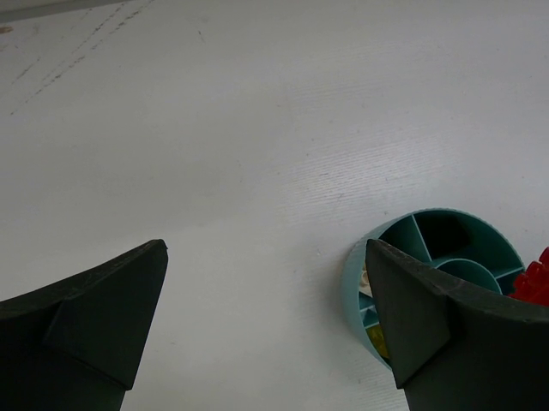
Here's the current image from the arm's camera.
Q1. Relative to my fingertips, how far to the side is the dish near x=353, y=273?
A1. Right 7 cm

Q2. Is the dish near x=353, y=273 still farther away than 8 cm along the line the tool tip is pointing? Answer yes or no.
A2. No

